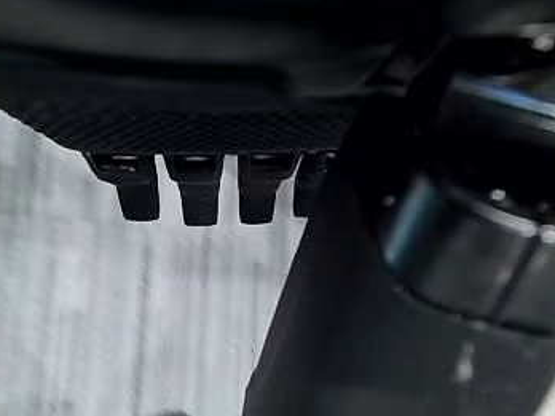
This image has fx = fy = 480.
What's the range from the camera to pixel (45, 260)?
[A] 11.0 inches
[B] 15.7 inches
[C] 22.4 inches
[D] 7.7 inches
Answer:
[C]
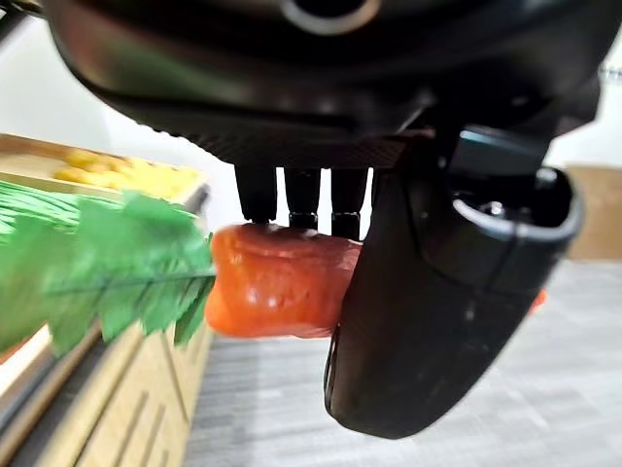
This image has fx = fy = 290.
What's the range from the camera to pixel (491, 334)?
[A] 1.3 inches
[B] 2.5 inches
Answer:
[B]
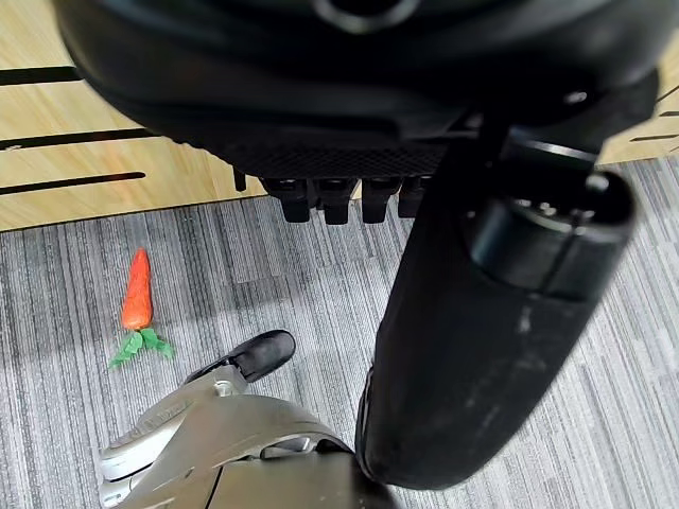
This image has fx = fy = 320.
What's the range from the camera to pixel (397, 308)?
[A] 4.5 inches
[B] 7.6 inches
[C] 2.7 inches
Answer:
[C]
